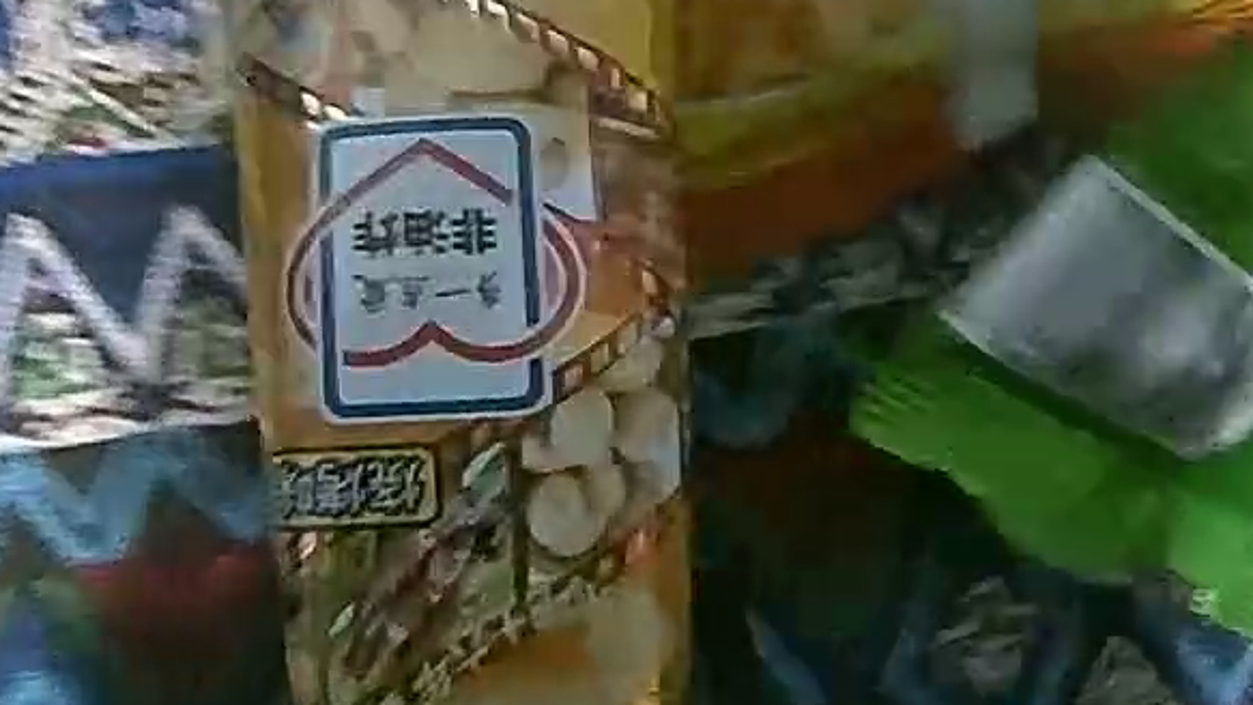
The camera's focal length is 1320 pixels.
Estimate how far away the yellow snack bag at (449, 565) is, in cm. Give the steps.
Real span ≈ 2.9 cm
Opposite edges: (283, 575), (687, 552)
Apparent span = √((687 - 283)² + (575 - 552)²) = 405 px
Depth = focal length · real span / apparent span = 1320 · 2.9 / 405 = 9.5 cm
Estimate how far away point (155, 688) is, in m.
0.118
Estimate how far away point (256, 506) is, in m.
0.123
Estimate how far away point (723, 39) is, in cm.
11.2
